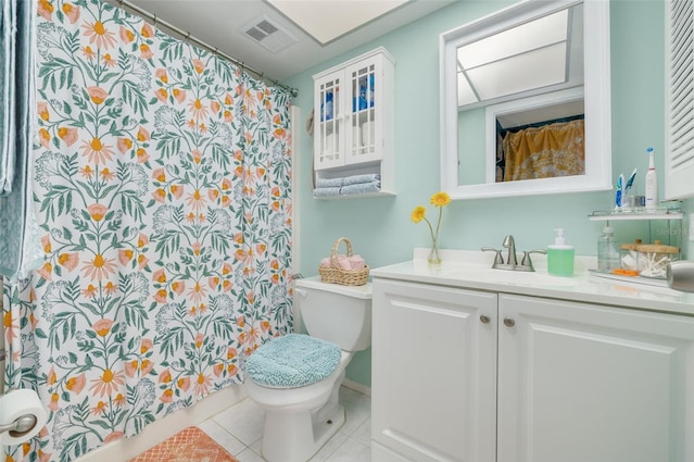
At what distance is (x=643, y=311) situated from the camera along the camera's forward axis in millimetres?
705

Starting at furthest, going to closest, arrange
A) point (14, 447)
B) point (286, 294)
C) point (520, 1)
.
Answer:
point (286, 294) → point (520, 1) → point (14, 447)

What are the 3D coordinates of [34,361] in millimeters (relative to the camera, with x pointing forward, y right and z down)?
(1052, -1168, 488)

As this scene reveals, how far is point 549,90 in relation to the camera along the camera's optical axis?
1209 millimetres

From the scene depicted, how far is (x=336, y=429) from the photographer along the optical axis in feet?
4.78

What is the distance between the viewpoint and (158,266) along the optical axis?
1367 mm

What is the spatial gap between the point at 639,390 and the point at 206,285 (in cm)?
174

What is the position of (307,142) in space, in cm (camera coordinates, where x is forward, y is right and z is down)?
(207, -29, -65)

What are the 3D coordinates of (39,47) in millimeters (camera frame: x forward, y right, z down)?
(1058, -1151, -687)

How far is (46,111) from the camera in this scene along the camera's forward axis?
1071mm

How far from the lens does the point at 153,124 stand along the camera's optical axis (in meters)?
1.36

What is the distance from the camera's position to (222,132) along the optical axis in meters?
1.64

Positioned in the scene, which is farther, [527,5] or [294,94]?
[294,94]

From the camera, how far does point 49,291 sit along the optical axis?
107 cm

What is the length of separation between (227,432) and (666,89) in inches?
92.9

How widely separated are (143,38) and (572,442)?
2.26 meters

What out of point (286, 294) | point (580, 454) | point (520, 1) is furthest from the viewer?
point (286, 294)

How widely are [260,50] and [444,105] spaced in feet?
4.19

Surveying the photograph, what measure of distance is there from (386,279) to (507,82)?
1.08m

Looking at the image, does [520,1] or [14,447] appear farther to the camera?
[520,1]

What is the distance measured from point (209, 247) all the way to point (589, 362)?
5.45 feet

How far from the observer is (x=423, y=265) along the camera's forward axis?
1.36 meters

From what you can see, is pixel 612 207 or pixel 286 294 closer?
pixel 612 207
